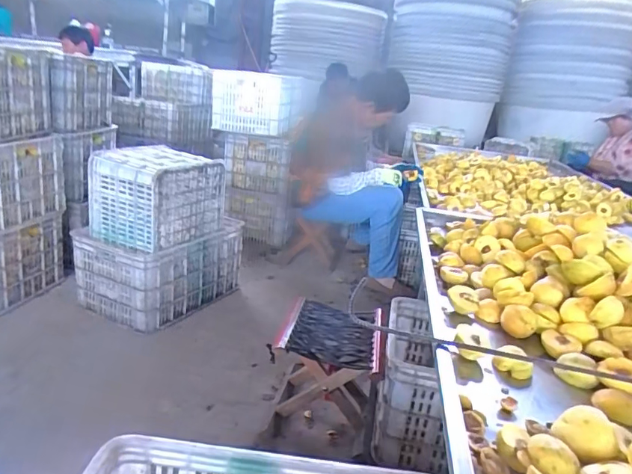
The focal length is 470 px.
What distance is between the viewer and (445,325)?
37.04 inches

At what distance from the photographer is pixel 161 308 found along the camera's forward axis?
1.52 metres

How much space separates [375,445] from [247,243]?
1.41 meters

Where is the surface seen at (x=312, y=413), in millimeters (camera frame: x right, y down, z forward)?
(-10, 463, 1232)

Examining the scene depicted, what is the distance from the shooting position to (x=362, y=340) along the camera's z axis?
3.766 ft

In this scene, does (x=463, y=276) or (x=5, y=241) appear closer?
(x=463, y=276)

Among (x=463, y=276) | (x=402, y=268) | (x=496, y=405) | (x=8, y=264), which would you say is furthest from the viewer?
(x=402, y=268)

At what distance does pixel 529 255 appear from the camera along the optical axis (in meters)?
1.16

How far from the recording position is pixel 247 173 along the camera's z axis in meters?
2.26

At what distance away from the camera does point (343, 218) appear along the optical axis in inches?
80.83

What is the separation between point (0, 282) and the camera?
4.844 feet

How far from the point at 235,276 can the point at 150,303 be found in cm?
39.7

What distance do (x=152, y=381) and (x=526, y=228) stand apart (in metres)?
1.07

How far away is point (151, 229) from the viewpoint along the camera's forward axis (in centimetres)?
145.4

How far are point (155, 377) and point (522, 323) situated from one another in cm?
94.3

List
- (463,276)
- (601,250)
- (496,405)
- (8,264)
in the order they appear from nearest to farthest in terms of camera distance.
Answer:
(496,405) < (601,250) < (463,276) < (8,264)

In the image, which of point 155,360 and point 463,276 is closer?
point 463,276

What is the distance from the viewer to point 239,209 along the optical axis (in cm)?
230.1

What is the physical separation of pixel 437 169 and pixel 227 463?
205.1 cm

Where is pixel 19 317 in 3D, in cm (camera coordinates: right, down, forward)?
(-93.2, 25.3, 148.1)

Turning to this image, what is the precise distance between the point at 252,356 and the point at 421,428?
0.58 m

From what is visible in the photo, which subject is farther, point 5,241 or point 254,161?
point 254,161

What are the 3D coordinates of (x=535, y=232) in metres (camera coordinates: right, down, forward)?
(0.558, -0.012, 1.196)
